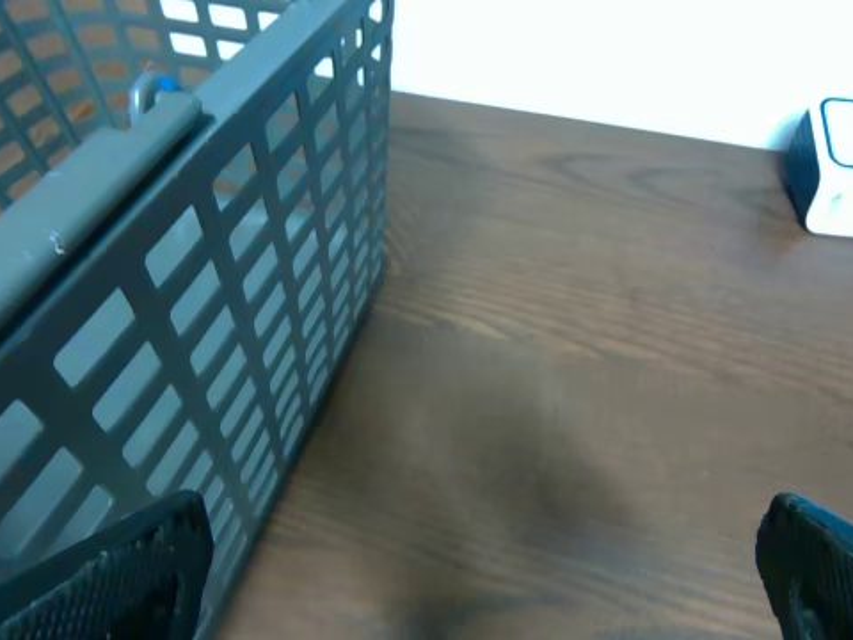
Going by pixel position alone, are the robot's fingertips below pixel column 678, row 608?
no
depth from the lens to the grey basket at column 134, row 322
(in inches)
6.1
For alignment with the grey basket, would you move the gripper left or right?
left
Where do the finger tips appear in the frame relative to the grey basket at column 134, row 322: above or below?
below
